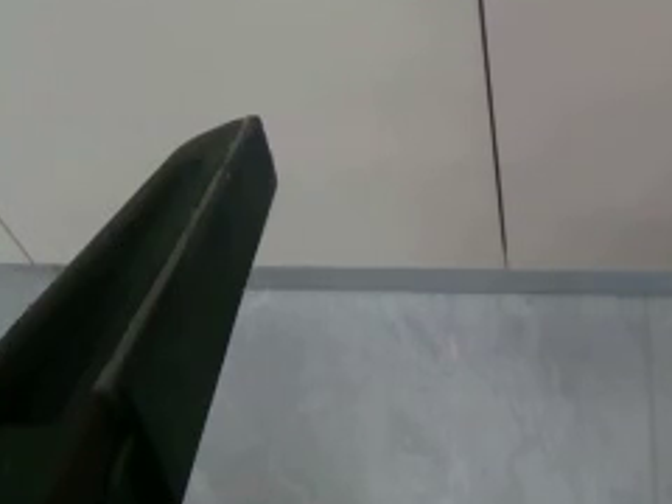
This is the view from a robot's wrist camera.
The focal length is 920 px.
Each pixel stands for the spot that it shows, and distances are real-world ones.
For the log: distance between the spot at <488, 399> and the spot at <516, 399>?
2.6 centimeters
For the log: distance between the spot at <309, 107> and the spot at <516, 438>?
36.2 centimeters
Can you estimate how far the spot at <625, 343> is from the spot at <639, 337>?
1.5 centimeters
The spot at <516, 399> further away than the spot at <309, 107>?
yep
I want to know how far the spot at <639, 337> is from the camera.
83.8 centimeters
Camera distance of the spot at <516, 438>?
81.0 centimeters
i need the depth for the spot at <625, 343>
83.8 centimeters
What distance separates the spot at <488, 399> from the camera?
84.0 centimeters
